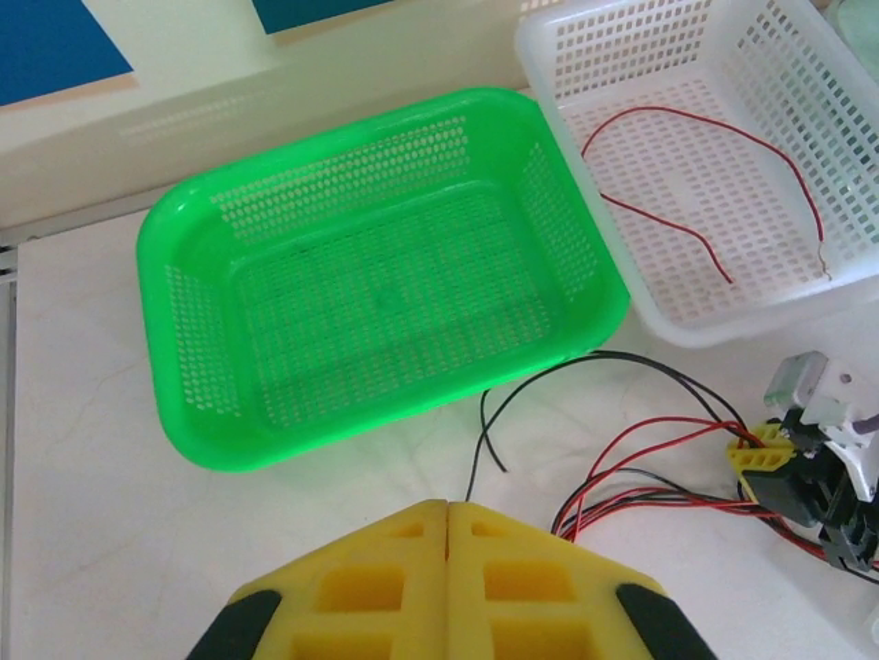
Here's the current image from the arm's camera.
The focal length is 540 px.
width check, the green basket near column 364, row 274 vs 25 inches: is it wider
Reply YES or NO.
NO.
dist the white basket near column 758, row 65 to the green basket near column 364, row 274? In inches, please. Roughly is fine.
17 inches.
